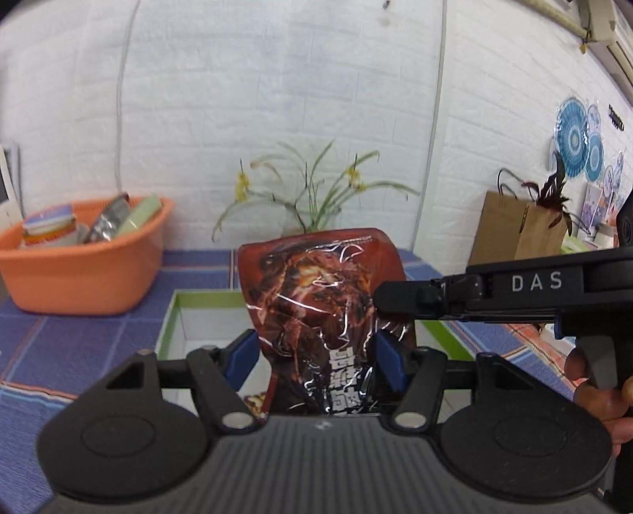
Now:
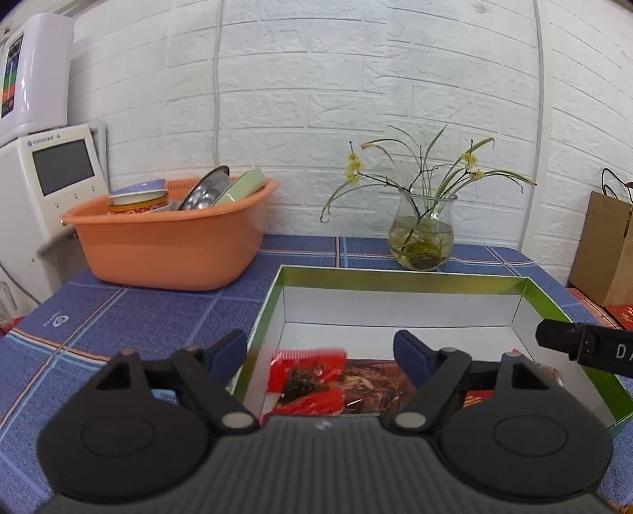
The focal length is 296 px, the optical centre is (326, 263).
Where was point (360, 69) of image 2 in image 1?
[255, 86]
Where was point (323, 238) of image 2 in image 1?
[219, 252]
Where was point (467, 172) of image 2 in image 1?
[351, 186]
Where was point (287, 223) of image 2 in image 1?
[184, 238]
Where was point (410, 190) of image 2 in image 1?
[295, 205]
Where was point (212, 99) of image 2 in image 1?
[115, 119]
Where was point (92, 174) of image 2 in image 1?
[6, 198]
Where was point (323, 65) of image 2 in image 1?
[220, 84]
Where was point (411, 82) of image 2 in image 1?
[304, 97]
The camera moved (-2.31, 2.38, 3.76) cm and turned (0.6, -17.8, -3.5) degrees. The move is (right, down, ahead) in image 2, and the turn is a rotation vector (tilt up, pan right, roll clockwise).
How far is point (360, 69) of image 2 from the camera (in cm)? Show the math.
Same point in image 1: (255, 86)
Lens distortion: too large to triangulate
Depth ≈ 44.0 cm
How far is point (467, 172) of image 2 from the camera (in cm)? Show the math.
Same point in image 1: (351, 186)
Lens distortion: too large to triangulate
Depth ≈ 39.3 cm
